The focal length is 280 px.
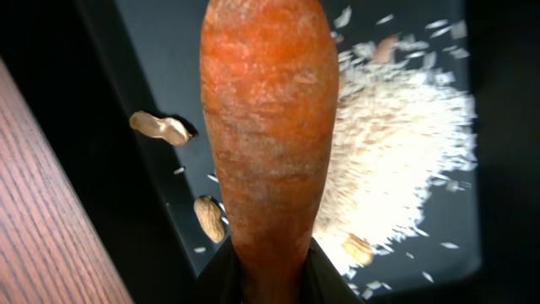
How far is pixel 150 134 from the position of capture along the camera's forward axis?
13.9cm

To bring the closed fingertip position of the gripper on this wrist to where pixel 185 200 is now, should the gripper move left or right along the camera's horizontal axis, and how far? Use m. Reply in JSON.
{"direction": "left", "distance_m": 0.046}

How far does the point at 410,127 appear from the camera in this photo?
0.133 metres

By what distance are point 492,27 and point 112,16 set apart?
0.165 metres

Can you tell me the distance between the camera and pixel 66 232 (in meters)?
0.164

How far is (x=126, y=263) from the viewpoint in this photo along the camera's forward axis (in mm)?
122

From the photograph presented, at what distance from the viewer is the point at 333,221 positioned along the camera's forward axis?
147 millimetres

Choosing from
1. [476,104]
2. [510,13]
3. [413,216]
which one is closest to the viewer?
[510,13]

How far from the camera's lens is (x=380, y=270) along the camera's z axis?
0.161 meters

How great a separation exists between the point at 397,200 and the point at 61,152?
0.511 ft

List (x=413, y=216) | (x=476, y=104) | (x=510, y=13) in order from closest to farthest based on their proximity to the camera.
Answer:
(x=510, y=13)
(x=476, y=104)
(x=413, y=216)

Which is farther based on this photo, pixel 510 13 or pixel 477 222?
pixel 477 222

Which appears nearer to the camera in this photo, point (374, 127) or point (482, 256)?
point (374, 127)

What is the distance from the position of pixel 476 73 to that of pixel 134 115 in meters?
0.164

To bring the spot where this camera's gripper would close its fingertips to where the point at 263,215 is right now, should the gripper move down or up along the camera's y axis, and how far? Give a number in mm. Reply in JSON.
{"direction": "up", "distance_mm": 19}

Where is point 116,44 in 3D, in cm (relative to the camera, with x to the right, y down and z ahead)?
(-7.3, -5.1, 12.9)

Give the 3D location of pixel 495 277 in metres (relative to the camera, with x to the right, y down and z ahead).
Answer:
(0.123, 0.068, 0.149)

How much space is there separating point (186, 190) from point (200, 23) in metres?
0.085

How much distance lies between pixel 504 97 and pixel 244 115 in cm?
12.3

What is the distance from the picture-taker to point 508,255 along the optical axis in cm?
13.9

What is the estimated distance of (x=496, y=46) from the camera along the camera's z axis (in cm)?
11.2

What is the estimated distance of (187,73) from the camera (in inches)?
5.21

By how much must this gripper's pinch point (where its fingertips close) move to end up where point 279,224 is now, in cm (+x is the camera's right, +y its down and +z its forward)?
(0.3, -1.7, -3.1)

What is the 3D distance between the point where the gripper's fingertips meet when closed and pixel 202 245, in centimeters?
7.7

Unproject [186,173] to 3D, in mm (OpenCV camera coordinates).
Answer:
(-45, 11, 146)

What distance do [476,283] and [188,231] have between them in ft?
0.553

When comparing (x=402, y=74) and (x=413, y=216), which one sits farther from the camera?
(x=413, y=216)
